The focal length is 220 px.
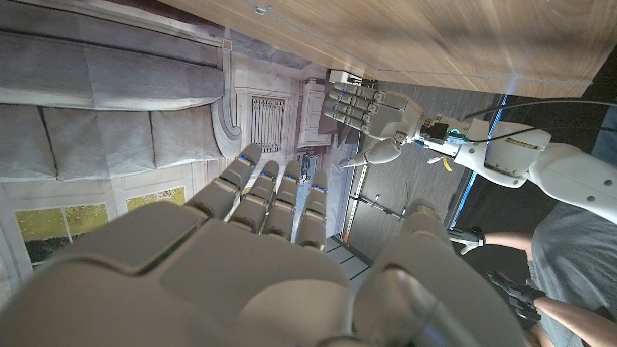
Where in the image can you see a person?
(585,267)

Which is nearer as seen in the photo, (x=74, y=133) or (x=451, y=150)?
(x=451, y=150)

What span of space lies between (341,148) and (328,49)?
0.566 metres

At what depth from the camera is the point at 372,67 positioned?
2.409 feet

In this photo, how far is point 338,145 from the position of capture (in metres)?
1.136

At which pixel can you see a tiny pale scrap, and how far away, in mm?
(260, 10), 446 mm

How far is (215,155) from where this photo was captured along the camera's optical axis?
2.421ft

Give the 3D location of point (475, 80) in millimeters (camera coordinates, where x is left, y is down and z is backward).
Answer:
(-439, -226, -597)

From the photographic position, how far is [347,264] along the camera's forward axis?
7.608 feet

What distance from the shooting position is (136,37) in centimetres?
52.2

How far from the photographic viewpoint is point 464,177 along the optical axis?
65.88 inches

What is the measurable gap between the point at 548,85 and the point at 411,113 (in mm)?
327

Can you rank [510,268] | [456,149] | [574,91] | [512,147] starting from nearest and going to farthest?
[512,147] → [456,149] → [574,91] → [510,268]

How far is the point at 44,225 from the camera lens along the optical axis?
0.513 meters

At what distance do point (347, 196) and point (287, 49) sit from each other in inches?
31.99

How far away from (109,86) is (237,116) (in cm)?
31.7

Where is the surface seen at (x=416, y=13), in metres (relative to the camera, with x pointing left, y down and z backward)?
(-0.149, -0.203, -0.316)

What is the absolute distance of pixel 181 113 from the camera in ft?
2.081
